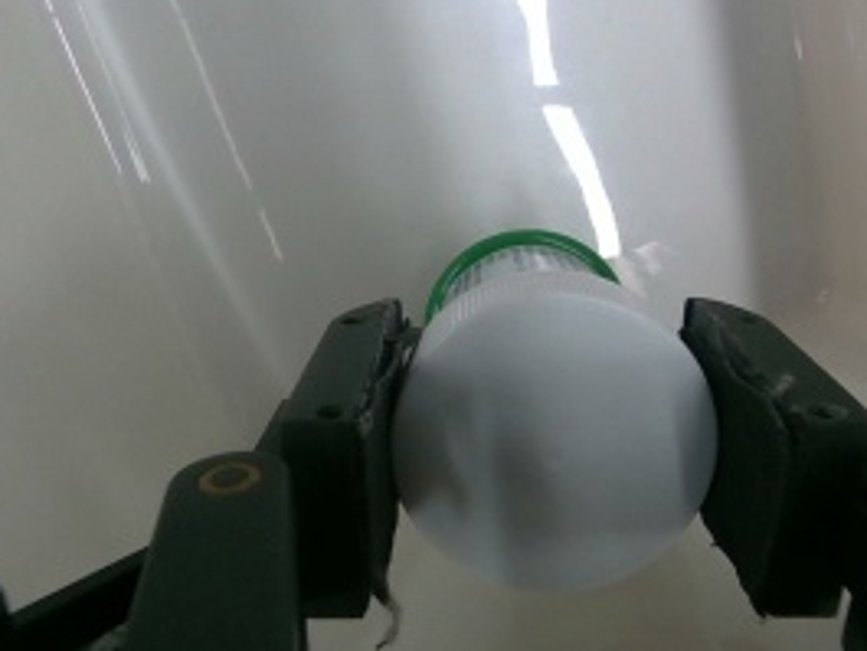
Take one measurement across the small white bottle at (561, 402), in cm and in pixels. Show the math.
True span ≈ 3.9 cm
Endpoints: (433, 537), (650, 310)
Span in the image = sqrt((650 - 433)^2 + (537 - 310)^2) = 314 px
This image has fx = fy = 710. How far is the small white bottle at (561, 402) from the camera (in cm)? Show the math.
Distance = focal length * true span / span in the image = 710 * 3.9 / 314 = 8.8 cm
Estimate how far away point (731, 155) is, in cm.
16.4
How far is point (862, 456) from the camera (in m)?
0.07
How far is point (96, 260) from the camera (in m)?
0.15
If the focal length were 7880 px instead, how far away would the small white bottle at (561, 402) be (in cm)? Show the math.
Distance = focal length * true span / span in the image = 7880 * 3.9 / 314 = 97.9 cm
